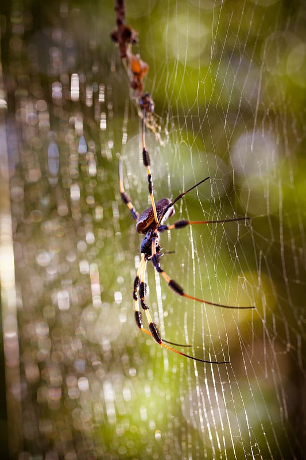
Relative to the camera, the female banana spider at x=153, y=249 sits at a depth of 0.160 m.
As far as I can tell, the spot at x=125, y=31 is 0.151 m from the camera.
